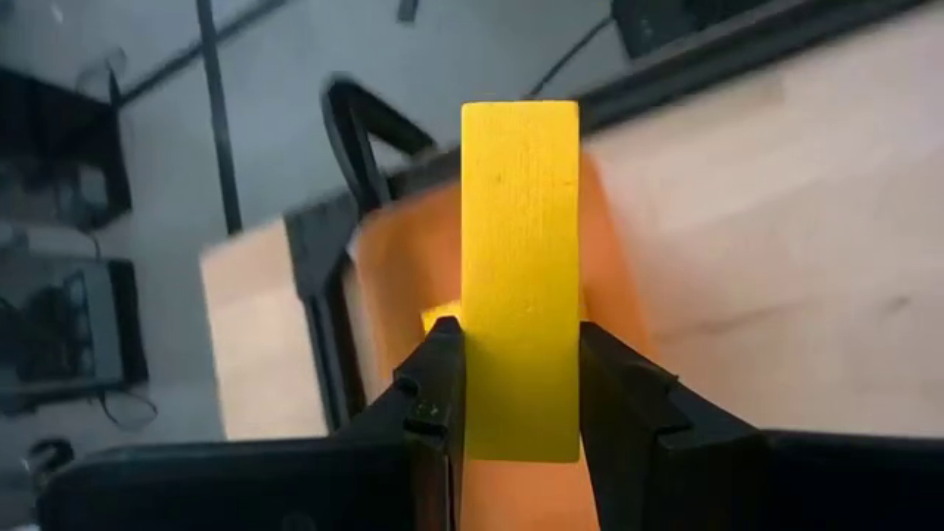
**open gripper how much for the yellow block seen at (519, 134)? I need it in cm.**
2.3 cm or so.

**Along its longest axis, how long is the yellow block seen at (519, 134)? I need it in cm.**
I'd say 7.0 cm.

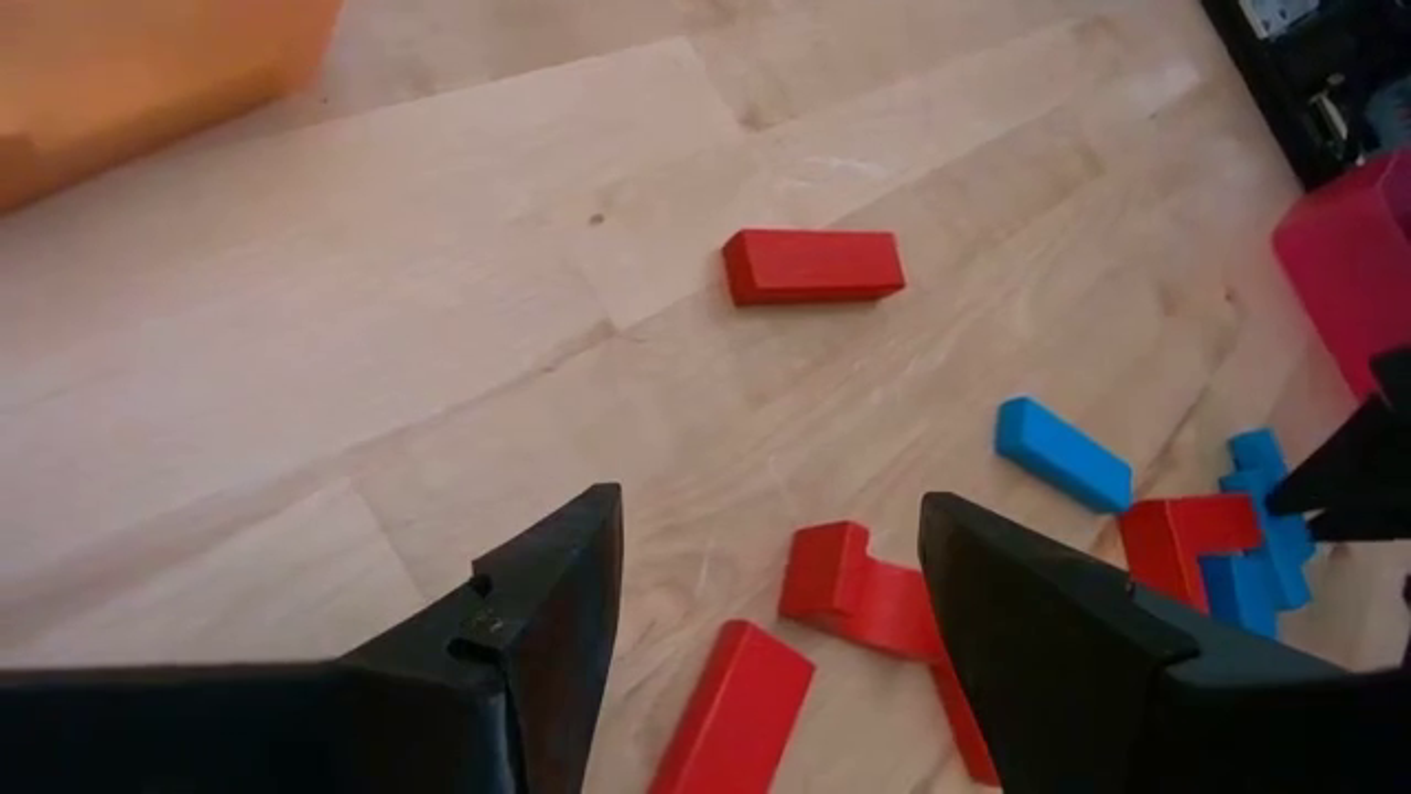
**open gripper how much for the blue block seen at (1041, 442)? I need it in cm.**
2.7 cm or so.

